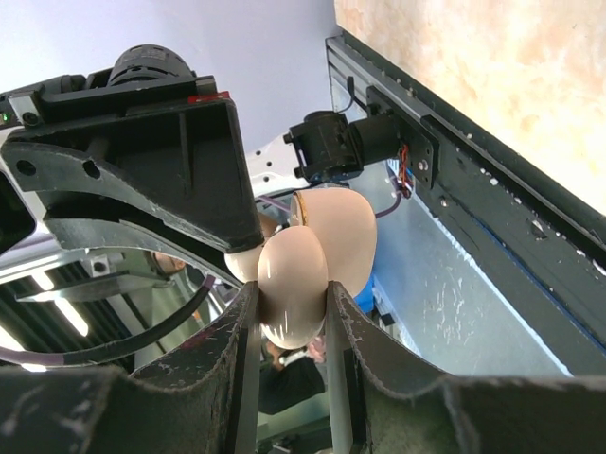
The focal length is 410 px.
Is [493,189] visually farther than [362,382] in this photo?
Yes

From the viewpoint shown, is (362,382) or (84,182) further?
(84,182)

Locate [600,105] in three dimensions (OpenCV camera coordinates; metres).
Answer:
(0.190, -0.078, 0.257)

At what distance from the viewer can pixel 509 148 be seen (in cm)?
36.3

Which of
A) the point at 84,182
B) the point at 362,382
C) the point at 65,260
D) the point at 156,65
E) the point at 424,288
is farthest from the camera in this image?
the point at 65,260

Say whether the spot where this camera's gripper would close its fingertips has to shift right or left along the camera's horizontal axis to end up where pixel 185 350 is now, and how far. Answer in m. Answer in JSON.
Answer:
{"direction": "left", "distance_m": 0.022}

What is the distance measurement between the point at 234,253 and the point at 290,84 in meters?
0.721

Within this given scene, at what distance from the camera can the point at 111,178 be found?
16.5 cm

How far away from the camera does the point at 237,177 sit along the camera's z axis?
0.546 ft

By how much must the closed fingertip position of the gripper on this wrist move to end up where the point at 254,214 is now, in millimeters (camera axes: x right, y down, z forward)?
(-16, -26, 0)

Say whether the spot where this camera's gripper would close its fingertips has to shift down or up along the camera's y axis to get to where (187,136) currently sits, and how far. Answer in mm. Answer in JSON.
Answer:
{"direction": "up", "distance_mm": 61}

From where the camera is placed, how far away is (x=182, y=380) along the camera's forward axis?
64mm

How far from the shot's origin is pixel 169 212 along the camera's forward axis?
0.154 m

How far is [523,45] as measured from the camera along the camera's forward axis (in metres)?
0.306

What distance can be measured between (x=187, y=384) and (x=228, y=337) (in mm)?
30

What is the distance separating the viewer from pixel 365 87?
64.9 centimetres

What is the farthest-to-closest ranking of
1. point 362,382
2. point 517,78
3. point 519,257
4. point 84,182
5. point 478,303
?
point 478,303 → point 519,257 → point 517,78 → point 84,182 → point 362,382

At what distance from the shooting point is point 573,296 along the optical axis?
0.331 meters

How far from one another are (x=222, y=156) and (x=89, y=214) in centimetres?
7.3

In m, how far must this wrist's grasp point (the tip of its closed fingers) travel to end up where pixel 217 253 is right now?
0.037

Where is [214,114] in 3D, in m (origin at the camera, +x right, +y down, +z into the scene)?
(-0.040, -0.050, 0.185)

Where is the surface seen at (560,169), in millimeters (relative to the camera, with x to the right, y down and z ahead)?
(195, -43, 306)

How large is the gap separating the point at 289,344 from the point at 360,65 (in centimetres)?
59.1

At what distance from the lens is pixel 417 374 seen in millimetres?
69

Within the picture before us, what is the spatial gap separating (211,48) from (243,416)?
0.748m

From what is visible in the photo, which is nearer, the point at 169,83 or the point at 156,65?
the point at 169,83

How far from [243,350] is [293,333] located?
0.045 meters
